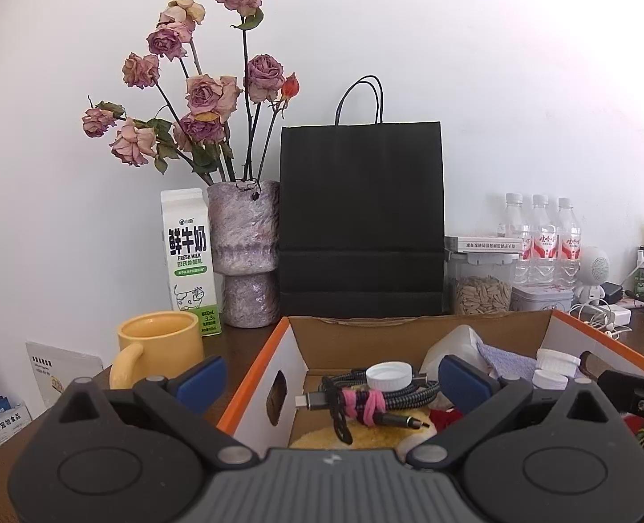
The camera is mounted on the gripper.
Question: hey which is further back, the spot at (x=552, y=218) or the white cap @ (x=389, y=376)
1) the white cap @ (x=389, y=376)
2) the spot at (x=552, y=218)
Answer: 2)

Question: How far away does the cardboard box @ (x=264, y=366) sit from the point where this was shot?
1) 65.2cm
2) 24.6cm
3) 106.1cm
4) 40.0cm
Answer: 2)

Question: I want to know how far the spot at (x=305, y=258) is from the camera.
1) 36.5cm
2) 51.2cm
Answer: 2)

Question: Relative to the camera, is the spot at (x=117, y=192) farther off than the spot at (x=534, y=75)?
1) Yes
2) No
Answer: 1)

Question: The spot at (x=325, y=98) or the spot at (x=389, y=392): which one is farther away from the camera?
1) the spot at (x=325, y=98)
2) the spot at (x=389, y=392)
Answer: 1)

